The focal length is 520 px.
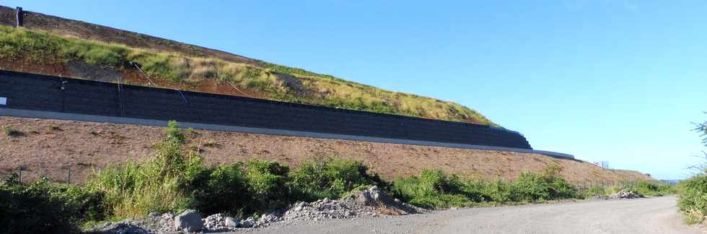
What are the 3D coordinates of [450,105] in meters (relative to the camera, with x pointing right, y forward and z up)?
(12.53, 67.44, 1.44)

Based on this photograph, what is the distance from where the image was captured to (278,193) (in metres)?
18.1

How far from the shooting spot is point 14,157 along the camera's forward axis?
22.3 metres

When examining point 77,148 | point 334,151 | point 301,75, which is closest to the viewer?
point 77,148

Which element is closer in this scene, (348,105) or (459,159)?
(459,159)

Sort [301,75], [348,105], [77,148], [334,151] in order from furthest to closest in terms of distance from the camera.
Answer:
[301,75] > [348,105] > [334,151] > [77,148]

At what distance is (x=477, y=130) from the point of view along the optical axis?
2061 inches

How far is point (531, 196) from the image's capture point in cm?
2962

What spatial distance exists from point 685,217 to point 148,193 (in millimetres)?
16423

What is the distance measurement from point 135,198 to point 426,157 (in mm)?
29285

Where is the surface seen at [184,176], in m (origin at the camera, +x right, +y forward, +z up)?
(-4.94, 15.24, -1.74)

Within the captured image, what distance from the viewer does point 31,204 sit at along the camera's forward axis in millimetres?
10438

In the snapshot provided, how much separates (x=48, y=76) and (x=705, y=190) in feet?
104

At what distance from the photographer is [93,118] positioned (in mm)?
29203

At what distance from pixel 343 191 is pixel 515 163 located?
31.4m

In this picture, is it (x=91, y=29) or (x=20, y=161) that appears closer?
(x=20, y=161)

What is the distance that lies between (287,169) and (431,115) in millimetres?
40688

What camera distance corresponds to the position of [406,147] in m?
42.5

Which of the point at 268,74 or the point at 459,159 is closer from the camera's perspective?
the point at 459,159

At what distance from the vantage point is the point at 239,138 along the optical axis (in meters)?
33.0

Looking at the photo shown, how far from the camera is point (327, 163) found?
2352cm

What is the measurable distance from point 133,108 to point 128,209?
19586mm

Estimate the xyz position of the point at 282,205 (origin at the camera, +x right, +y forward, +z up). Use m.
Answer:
(-2.38, 17.52, -2.96)
